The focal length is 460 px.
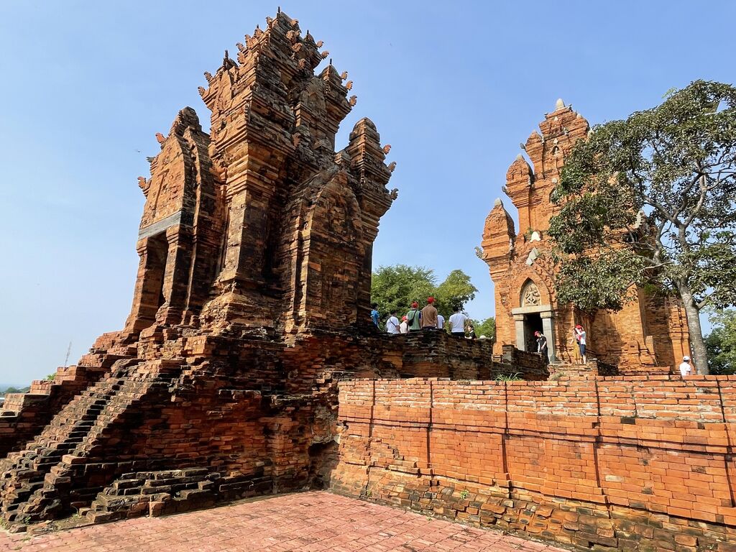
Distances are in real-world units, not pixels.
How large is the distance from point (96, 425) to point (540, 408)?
5.50m

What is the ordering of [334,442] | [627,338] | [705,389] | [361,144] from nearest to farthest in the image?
[705,389], [334,442], [361,144], [627,338]

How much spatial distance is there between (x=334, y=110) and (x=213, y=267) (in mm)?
5692

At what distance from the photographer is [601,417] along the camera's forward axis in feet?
15.9

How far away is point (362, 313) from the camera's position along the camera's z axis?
9.90m

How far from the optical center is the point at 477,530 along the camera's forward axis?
524 cm

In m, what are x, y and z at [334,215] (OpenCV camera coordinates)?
(-0.65, -1.16, 8.95)

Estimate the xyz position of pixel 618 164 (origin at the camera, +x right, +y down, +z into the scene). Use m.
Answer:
(6.36, -2.84, 11.73)

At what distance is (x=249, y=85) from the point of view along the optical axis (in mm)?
9320

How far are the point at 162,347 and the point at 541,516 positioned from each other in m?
6.35

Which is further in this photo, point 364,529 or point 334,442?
point 334,442

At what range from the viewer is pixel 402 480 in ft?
20.5

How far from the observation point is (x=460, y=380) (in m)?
5.99

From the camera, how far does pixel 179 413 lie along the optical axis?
6.20 meters

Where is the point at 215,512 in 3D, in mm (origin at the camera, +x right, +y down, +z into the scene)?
(-1861, 2891, 5656)

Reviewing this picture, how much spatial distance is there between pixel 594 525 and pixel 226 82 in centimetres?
1152

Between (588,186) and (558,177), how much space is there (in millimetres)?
8499

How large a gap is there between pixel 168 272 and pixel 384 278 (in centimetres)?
2274

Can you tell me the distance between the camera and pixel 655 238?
11930mm

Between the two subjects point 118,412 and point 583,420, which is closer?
point 583,420

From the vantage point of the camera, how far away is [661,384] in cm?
455

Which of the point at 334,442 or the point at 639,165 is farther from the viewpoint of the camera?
the point at 639,165

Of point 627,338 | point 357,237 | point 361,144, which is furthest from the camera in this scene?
point 627,338
